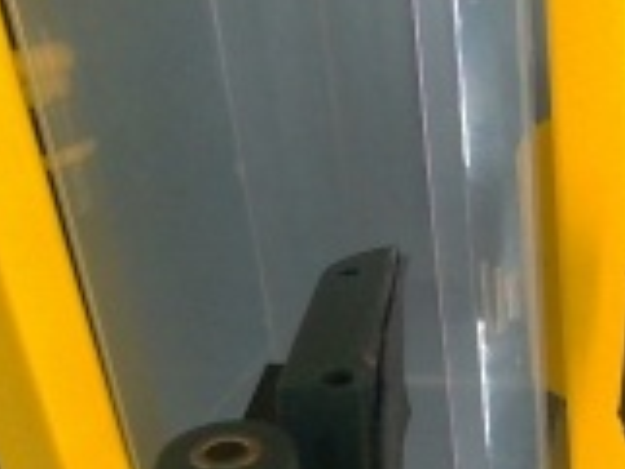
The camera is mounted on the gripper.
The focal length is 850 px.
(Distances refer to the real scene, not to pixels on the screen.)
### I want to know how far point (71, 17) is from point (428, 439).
0.084 m

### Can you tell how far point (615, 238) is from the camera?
0.109 m

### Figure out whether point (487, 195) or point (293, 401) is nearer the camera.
point (293, 401)

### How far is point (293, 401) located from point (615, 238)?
0.055 m

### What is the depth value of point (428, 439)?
0.133 m

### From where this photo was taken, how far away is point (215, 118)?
0.130 m

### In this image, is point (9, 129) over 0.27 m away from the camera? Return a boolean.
false

